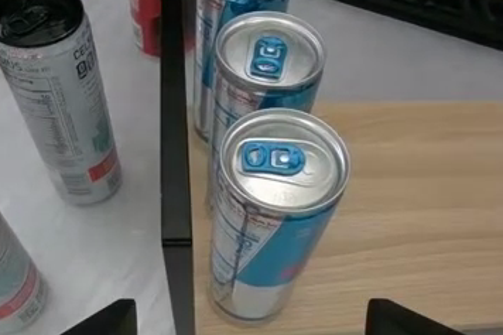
Along the camera's axes, how far is it from the blue-and-silver can at (284, 157) to the red can at (147, 14) in each of left/right, up/down and forward/back? Answer in millimetres.
Answer:
Left by 85 millimeters, up by 173 millimeters, forward by 238 millimeters
is a 100 millimeters opening between the fingers too small for the blue-and-silver can at (284, 157)?
Answer:
No
